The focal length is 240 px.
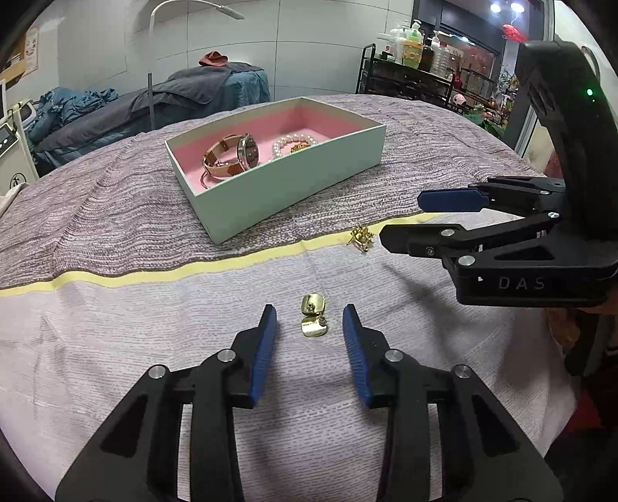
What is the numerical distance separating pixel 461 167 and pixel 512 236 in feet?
0.782

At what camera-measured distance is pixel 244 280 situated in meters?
0.152

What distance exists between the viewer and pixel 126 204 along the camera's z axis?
198 millimetres

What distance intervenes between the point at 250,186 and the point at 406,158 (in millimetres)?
210

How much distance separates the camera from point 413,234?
0.400 ft

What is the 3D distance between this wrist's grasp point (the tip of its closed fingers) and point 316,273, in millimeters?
32

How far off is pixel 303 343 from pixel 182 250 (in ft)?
0.384

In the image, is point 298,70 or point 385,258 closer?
point 385,258

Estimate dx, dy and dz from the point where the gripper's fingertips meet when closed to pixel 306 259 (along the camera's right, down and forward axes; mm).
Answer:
(-1, -28, 33)

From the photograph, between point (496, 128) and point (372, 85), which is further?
point (496, 128)

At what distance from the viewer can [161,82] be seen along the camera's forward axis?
108.8cm

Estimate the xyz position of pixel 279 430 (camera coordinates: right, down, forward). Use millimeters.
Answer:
(-14, 85, 87)

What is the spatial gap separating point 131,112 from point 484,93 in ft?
17.680

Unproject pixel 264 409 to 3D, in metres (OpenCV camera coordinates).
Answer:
(-0.021, 0.076, 0.093)

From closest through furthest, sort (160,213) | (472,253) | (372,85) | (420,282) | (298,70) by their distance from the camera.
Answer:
(472,253), (420,282), (160,213), (372,85), (298,70)

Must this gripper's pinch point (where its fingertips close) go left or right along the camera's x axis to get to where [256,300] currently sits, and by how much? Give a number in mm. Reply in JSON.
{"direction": "left", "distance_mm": 32}

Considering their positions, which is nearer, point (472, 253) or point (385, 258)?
point (472, 253)

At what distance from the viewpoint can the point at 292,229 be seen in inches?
7.26

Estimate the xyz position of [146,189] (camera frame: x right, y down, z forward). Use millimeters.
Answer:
(-181, -67, 214)

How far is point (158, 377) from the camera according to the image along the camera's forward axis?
0.199 feet

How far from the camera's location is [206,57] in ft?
2.106

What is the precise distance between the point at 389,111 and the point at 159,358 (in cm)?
49.7

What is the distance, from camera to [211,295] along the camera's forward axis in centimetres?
14.2

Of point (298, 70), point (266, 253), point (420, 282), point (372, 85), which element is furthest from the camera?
point (298, 70)

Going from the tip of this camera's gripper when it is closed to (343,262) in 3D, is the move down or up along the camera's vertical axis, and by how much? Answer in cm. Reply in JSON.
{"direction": "up", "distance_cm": 2.6}

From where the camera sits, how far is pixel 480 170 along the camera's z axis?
0.247 meters

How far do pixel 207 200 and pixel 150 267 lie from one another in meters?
0.071
